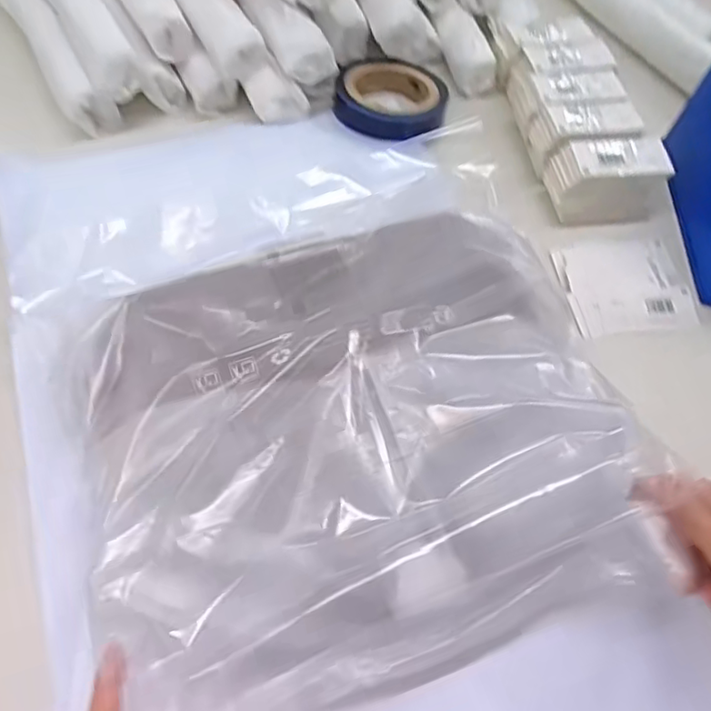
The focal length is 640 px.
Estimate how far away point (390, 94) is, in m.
0.620
